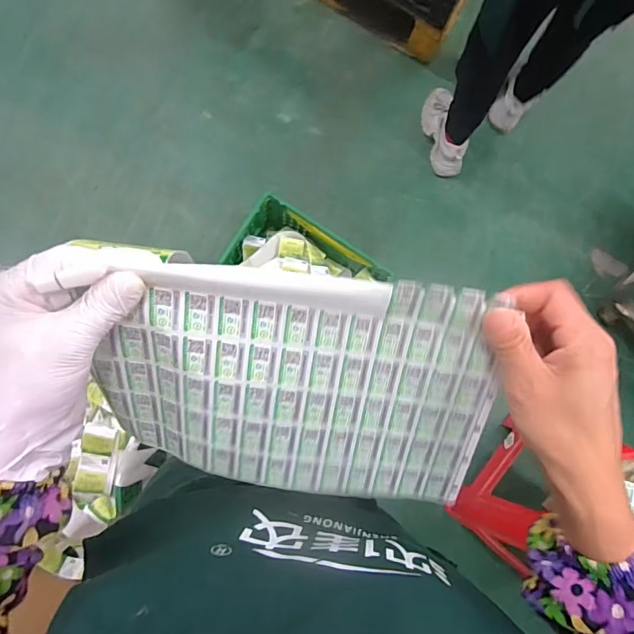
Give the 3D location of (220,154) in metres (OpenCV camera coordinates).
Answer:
(-0.317, -0.532, 1.711)

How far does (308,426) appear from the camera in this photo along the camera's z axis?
0.33 meters

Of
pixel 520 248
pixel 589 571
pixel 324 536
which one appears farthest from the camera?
pixel 520 248

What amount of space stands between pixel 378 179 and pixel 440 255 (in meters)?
0.32

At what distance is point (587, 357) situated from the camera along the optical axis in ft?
0.88

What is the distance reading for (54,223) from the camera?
5.650ft

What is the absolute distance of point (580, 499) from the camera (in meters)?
0.27

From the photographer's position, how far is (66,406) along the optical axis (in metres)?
0.28

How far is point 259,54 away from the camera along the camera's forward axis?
5.611 ft

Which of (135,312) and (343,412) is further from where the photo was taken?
(343,412)

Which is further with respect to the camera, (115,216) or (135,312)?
(115,216)

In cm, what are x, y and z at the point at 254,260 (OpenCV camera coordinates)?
(-17.8, -15.4, 144.5)

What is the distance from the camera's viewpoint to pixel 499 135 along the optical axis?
1.67m

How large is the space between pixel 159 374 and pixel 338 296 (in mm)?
128

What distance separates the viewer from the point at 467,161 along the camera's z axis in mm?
1685

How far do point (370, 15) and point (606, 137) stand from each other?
84.8 cm

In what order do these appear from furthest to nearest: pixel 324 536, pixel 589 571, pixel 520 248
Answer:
1. pixel 520 248
2. pixel 324 536
3. pixel 589 571

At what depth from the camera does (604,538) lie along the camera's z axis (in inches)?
10.51

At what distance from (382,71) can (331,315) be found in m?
1.64

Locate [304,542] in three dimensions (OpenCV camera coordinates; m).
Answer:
(-0.008, 0.156, 0.320)

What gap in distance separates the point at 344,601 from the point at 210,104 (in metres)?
1.73

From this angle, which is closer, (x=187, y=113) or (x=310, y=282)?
(x=310, y=282)

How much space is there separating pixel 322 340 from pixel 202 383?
0.08 metres
